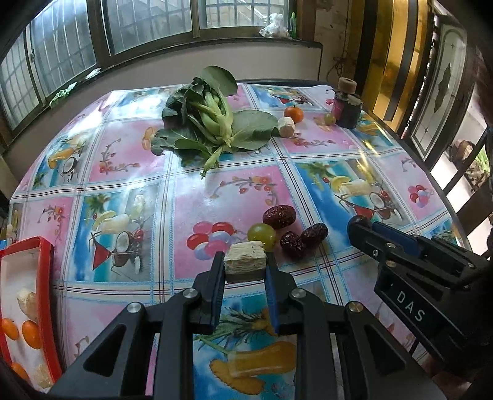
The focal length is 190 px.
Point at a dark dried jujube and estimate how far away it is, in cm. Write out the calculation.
Position in the image: (279, 217)
Endpoints: (275, 205), (282, 227)
Apparent size = sqrt((282 - 275)^2 + (227 - 205)^2) = 23 px
True size: about 2.0 cm
Distance = focal length * true size / apparent size = 190 * 2.0 / 23 = 16.5 cm
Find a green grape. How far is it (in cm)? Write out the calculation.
Position in the image: (262, 232)
Endpoints: (250, 227), (275, 242)
Apparent size = sqrt((275 - 250)^2 + (242 - 227)^2) = 29 px
True size: about 2.3 cm
Distance = focal length * true size / apparent size = 190 * 2.3 / 29 = 15.1 cm
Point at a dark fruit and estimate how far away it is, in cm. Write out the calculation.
Position in the image: (291, 243)
Endpoints: (284, 233), (301, 258)
Apparent size = sqrt((301 - 284)^2 + (258 - 233)^2) = 30 px
True size: about 2.4 cm
Distance = focal length * true size / apparent size = 190 * 2.4 / 30 = 15.2 cm
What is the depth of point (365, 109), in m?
0.33
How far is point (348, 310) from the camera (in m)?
0.06
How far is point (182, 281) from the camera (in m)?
0.14
